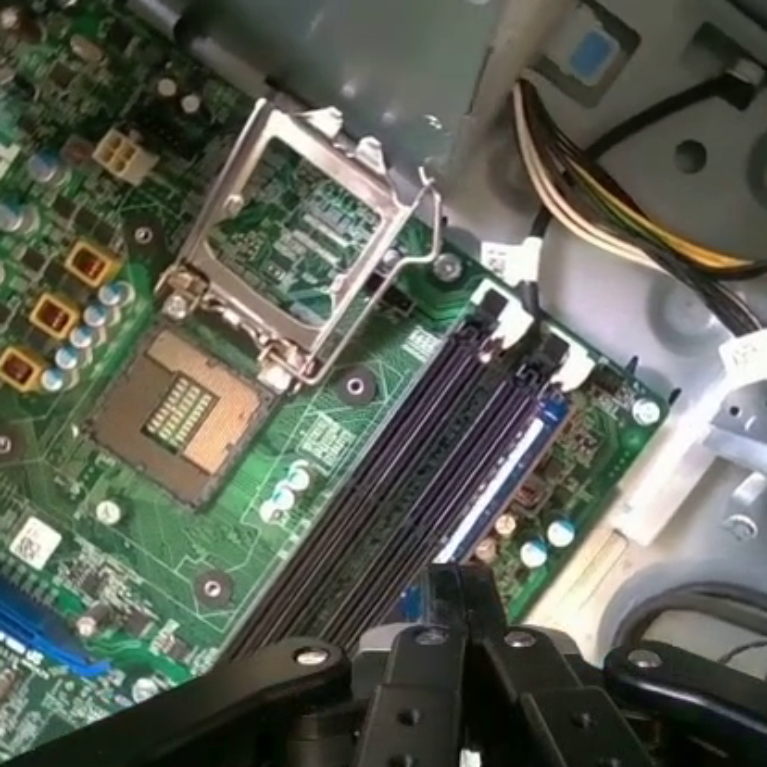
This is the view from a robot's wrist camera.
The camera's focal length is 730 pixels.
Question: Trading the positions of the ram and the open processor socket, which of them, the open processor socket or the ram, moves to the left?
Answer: the ram

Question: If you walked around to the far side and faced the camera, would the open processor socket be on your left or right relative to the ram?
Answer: right

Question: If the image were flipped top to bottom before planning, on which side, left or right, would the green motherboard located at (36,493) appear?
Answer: left

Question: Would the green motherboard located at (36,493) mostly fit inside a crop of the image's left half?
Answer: yes

